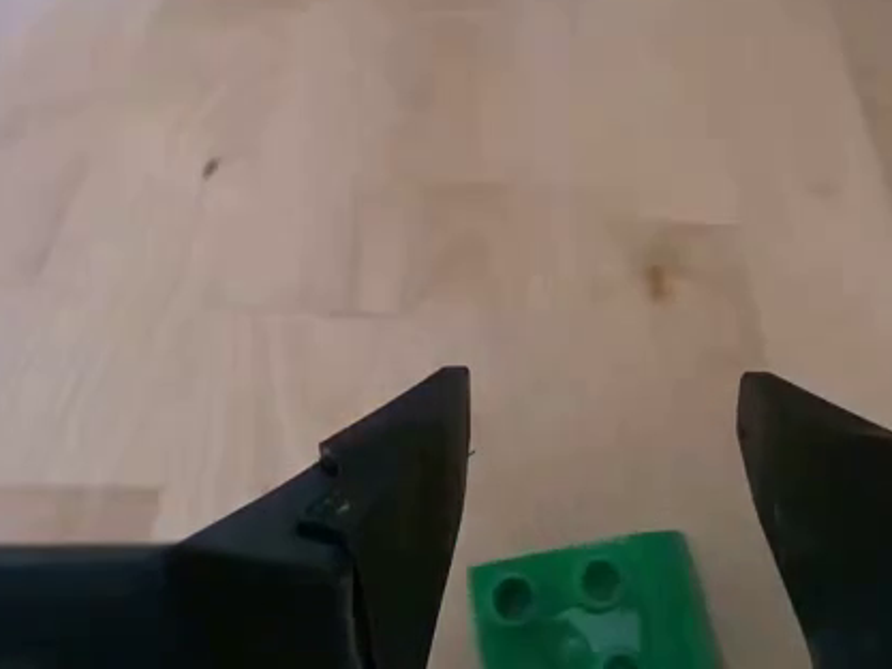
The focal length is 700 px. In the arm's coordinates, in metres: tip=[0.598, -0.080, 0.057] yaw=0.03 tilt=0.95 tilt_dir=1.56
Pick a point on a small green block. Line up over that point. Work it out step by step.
Small green block: at (587, 595)
Spot straight below the gripper: (575, 510)
Gap right in the image ≈ -0.001 m
Gap up in the image ≈ -0.021 m
Image right, in the arm's axes = (cos(yaw), sin(yaw)) = (cos(0.03), sin(0.03)) = (1.000, 0.030)
Image up, in the arm's axes = (-sin(yaw), cos(yaw)) = (-0.030, 1.000)
Move = gap right · image right + gap up · image up = -0.001 · (1.000, 0.030) + (-0.021) · (-0.030, 1.000) = (0.000, -0.021) m
Goal = tip + move = (0.598, -0.080) + (0.000, -0.021) = (0.598, -0.101) m
Distance to move = √(0.000² + (-0.021)²) = 0.021 m
Lined up already (within 0.02 m)? 0.021 ≥ 0.02, so no
